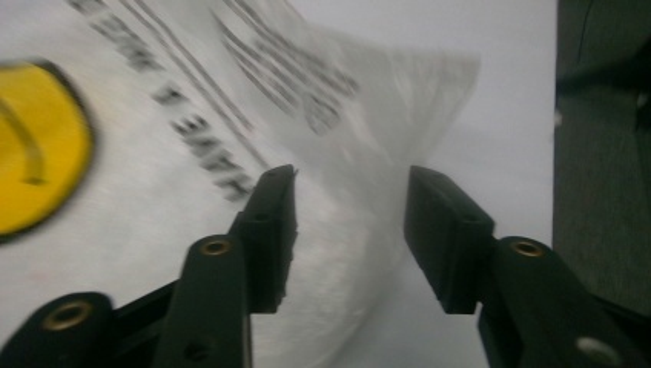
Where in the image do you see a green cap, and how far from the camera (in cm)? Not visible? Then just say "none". none
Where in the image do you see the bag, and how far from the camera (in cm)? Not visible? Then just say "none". x=154, y=154, 16.5 cm
